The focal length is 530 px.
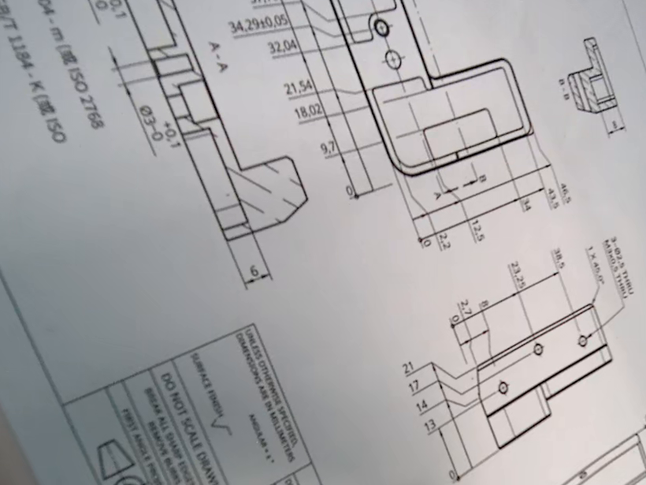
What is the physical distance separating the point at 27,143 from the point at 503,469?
12.2 cm

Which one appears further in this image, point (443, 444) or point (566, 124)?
point (566, 124)

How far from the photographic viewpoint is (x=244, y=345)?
110mm

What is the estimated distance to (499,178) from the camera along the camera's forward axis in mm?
145

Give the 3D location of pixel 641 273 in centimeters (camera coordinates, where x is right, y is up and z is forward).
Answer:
(10.0, -0.9, 15.9)

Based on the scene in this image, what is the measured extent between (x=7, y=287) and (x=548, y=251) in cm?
12.8

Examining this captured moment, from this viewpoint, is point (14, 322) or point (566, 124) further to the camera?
point (566, 124)

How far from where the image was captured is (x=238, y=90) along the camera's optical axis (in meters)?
0.124

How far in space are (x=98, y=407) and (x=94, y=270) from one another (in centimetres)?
2.4

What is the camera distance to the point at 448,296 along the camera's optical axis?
131mm

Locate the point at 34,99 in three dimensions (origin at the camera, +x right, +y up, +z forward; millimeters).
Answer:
(-51, 22, 109)

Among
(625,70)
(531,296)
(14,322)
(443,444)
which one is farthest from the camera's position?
(625,70)

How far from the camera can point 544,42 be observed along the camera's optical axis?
0.164 m

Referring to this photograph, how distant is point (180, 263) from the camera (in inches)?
4.31

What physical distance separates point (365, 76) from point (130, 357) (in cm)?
8.1

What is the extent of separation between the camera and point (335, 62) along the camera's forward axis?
0.135 metres

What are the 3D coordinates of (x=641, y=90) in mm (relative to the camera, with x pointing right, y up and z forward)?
(104, 44, 177)

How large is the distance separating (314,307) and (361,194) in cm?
2.8

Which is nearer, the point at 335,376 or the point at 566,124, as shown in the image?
the point at 335,376

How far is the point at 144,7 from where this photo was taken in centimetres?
12.1

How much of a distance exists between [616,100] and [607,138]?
1.4 centimetres

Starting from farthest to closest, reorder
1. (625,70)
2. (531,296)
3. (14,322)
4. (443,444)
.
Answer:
(625,70) > (531,296) > (443,444) > (14,322)

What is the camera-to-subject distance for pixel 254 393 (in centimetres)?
10.7
